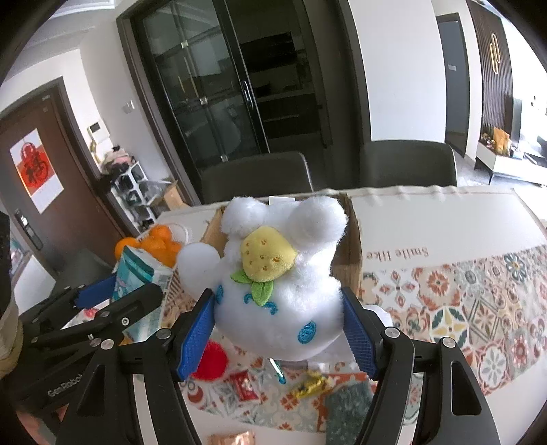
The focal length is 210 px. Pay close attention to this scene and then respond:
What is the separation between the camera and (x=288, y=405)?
24.0cm

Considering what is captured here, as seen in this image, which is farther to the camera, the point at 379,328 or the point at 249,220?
the point at 249,220

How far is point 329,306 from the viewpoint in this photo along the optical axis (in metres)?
0.097

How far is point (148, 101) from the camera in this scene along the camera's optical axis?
1.147 meters

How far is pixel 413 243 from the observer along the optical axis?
0.395 m

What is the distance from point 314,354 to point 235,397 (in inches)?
10.76

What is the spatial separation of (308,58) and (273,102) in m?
1.821

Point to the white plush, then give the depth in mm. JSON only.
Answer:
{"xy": [279, 291], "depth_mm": 94}

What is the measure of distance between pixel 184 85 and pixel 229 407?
5.767 ft

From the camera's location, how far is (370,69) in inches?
33.95

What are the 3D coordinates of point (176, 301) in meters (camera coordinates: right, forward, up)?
(-0.232, 0.433, -0.151)

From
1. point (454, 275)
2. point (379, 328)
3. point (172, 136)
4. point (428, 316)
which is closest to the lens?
point (379, 328)

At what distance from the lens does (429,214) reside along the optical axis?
17.38 inches

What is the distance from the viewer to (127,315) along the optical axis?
94mm

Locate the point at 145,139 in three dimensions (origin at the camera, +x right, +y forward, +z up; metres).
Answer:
(-1.091, 1.374, 0.801)

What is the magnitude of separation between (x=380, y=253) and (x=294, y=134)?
10.017 ft

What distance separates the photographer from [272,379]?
0.908 feet

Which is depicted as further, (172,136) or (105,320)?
(172,136)
